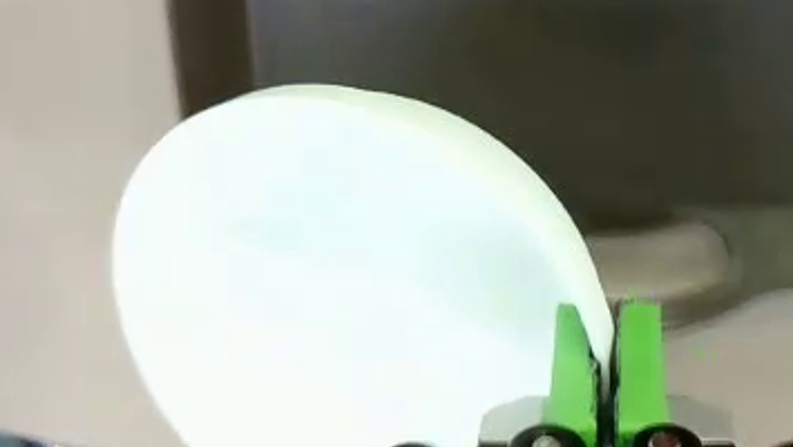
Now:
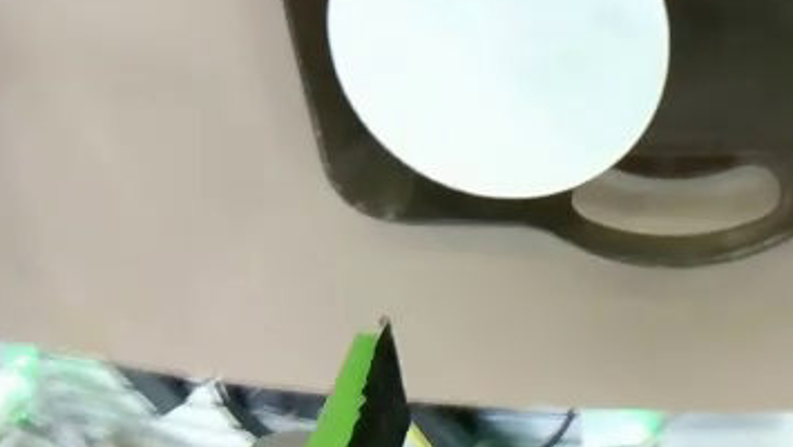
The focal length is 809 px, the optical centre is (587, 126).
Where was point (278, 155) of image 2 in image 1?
hidden
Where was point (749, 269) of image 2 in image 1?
[683, 341]
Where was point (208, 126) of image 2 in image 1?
[69, 150]
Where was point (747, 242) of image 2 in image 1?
[692, 309]
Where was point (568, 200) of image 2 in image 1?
hidden
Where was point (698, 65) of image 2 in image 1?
[642, 106]
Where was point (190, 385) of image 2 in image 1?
out of view
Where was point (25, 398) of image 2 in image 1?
out of view
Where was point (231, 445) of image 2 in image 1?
out of view
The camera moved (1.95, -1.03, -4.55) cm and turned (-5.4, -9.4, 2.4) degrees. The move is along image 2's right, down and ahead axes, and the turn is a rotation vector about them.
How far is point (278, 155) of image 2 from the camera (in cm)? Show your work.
Match in image 1: hidden, so can't triangulate
Depth ≈ 35.8 cm
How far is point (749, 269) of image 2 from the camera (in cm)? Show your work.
Match in image 1: (683, 341)
Lens distortion: small
With the camera's turn undone = (683, 341) rotated by (5.4, 9.4, -2.4) degrees = (826, 260)
Disparity in x = 826 − 749 = 77 px
Pixels from centre = 826 − 587 = 239 px
Depth = (focal length × move right − pixels from centre × move ahead) ÷ disparity = (809 × 1.95 − 239 × (-4.55)) ÷ 77 = (1577.55 − (-1087.45)) ÷ 77 = 2665 ÷ 77 = 34.6 cm
